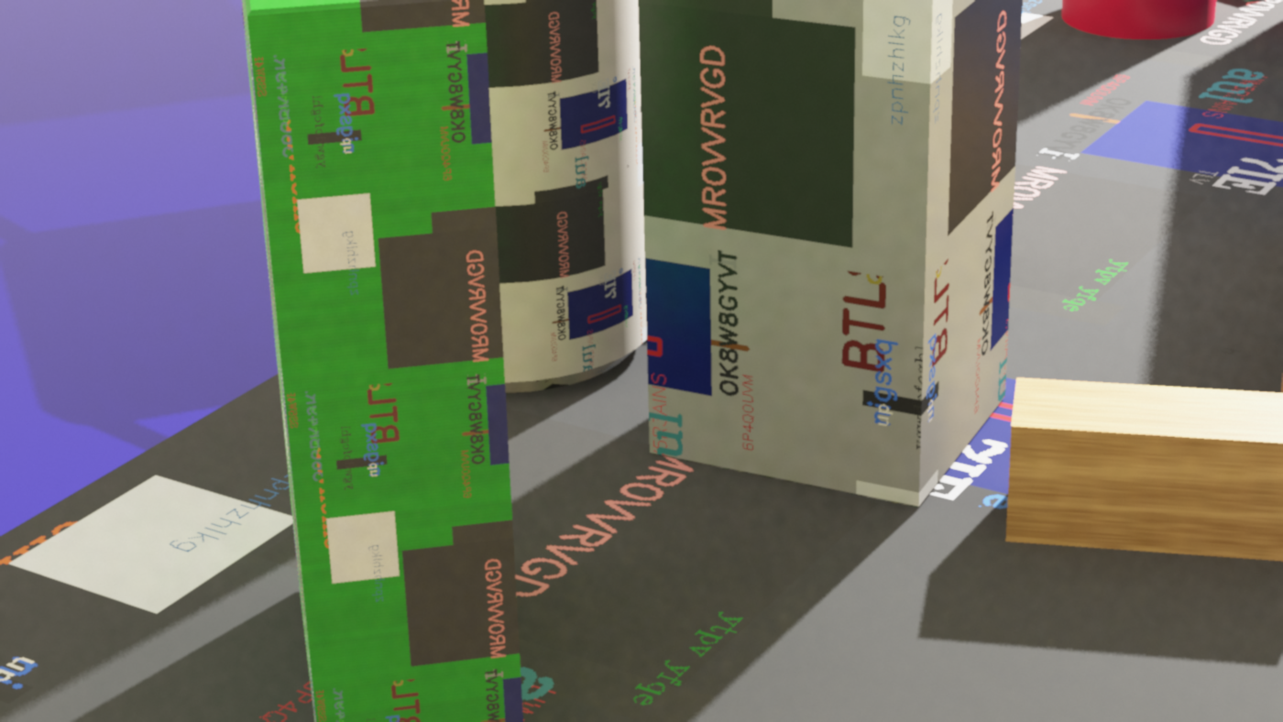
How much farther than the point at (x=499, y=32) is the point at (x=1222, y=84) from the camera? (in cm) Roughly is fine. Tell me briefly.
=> It's 27 cm farther away.
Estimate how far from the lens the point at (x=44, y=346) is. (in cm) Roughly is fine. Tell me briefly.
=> Depth: 284 cm.
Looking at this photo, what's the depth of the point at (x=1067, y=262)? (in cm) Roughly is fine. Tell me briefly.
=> It's 73 cm away.
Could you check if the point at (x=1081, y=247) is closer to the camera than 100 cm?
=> Yep.
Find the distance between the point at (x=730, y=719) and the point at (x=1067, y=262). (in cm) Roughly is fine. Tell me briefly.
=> Around 27 cm.
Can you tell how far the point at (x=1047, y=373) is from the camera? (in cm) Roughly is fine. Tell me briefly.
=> Approximately 66 cm.
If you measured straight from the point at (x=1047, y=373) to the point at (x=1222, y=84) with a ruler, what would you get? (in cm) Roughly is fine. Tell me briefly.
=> About 26 cm, straight-line.
